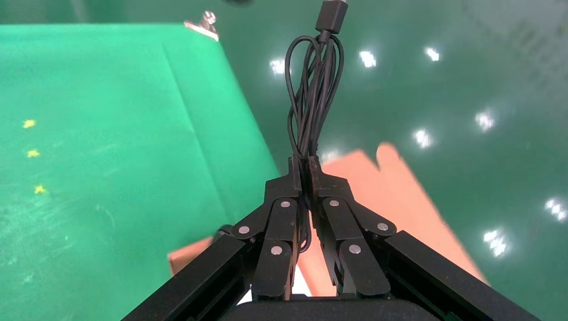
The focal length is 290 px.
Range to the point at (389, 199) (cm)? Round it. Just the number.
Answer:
48
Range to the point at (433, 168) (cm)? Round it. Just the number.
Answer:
58
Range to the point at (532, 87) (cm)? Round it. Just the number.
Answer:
73
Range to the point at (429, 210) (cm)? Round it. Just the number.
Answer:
50
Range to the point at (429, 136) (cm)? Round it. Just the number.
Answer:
62
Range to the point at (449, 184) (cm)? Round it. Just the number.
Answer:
57
